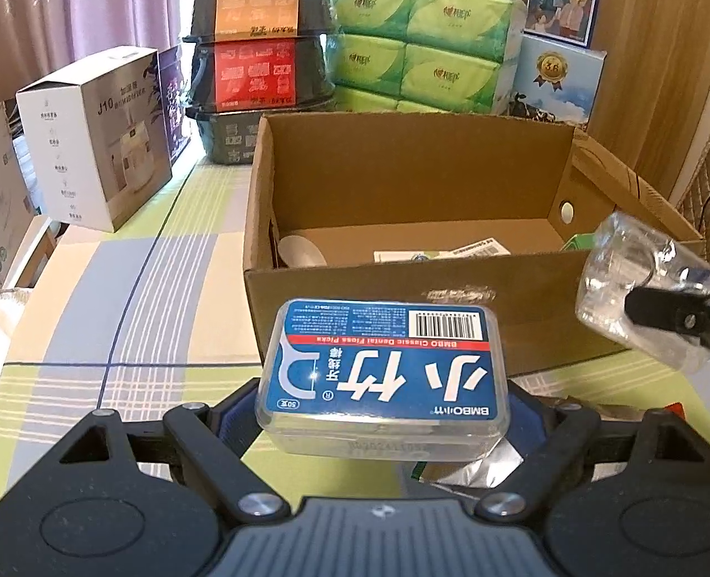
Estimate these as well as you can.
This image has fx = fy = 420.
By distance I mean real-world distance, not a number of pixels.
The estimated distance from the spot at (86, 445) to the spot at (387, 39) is 21.8 inches.
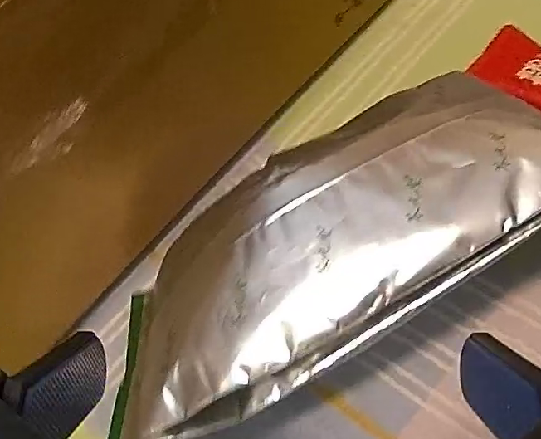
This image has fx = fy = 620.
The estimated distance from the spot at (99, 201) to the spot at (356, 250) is 4.2 inches.
